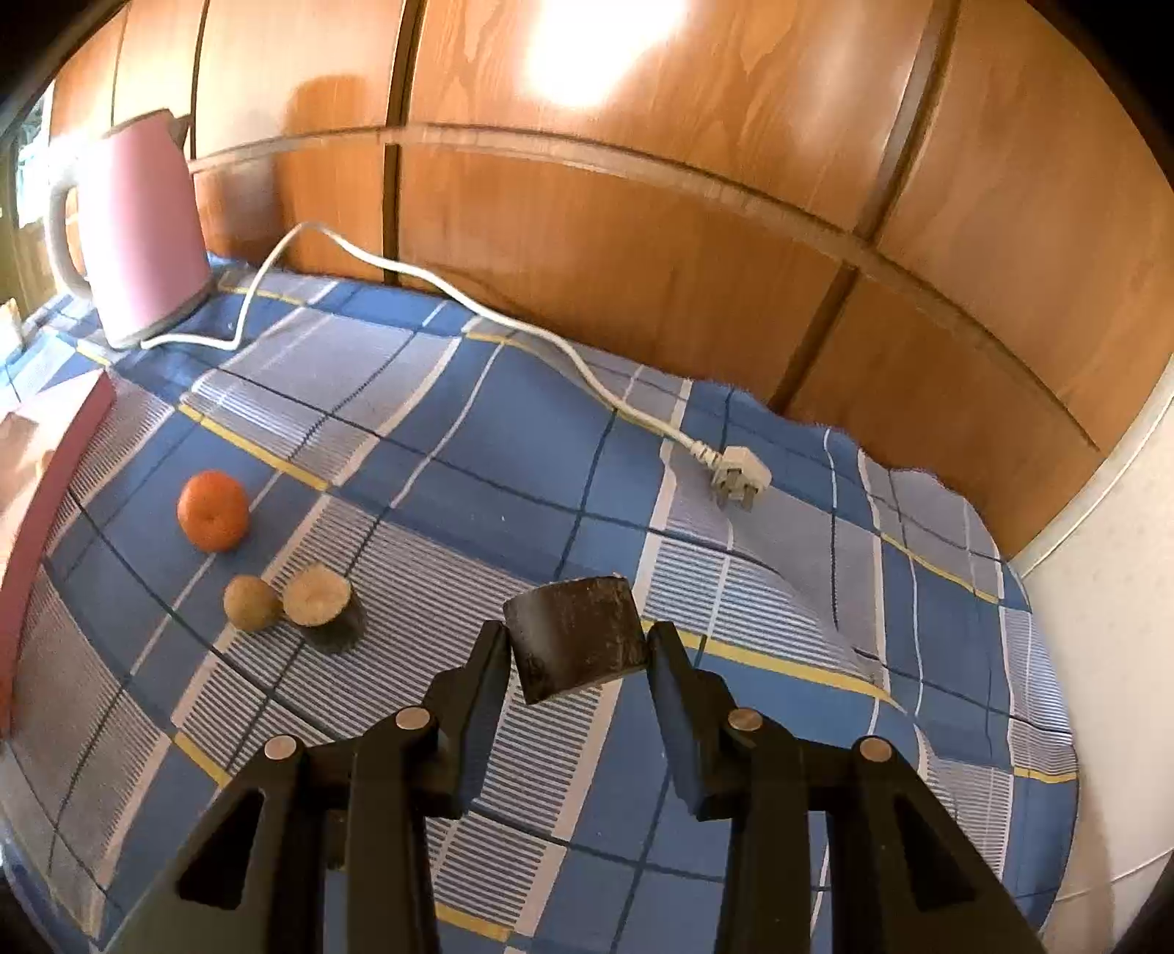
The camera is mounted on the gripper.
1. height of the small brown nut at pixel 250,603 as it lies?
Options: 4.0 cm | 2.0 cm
2.0 cm
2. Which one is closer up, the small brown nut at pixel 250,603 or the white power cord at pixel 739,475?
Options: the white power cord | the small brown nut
the small brown nut
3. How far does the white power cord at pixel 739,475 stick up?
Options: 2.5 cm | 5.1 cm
2.5 cm
